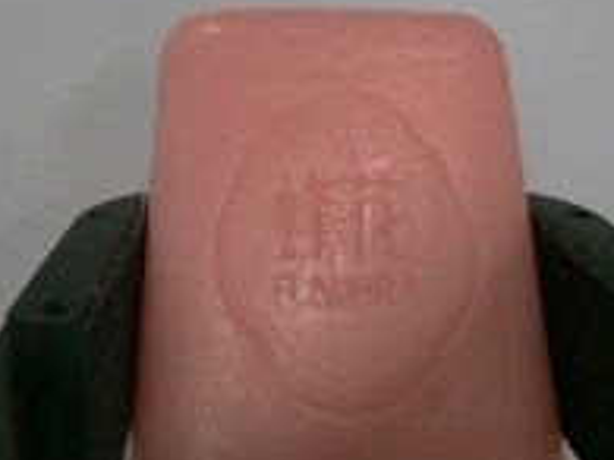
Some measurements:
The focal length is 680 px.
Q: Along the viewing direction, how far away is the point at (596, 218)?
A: 9 cm
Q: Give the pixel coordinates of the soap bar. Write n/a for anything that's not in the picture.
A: (347, 300)
